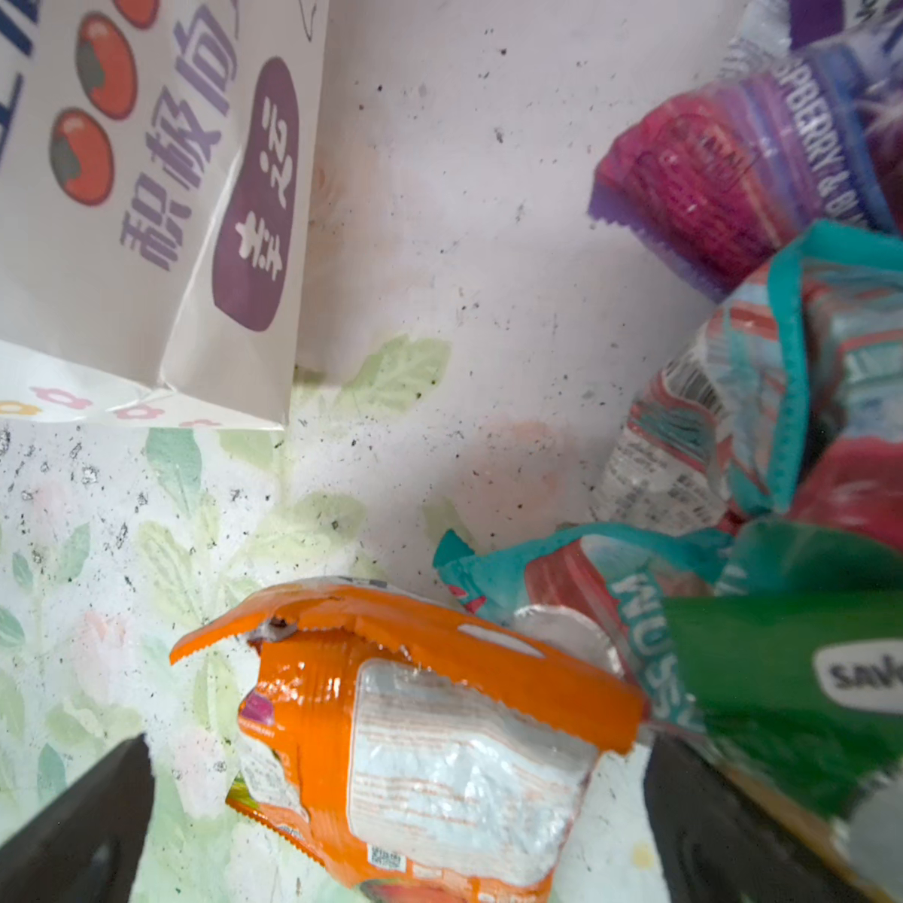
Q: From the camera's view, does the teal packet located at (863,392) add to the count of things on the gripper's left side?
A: No
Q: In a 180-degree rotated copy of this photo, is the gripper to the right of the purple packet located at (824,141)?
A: Yes
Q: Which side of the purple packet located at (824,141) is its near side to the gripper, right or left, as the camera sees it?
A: Left
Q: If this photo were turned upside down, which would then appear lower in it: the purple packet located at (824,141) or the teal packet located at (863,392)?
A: The purple packet
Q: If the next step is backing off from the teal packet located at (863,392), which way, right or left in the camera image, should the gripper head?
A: Left
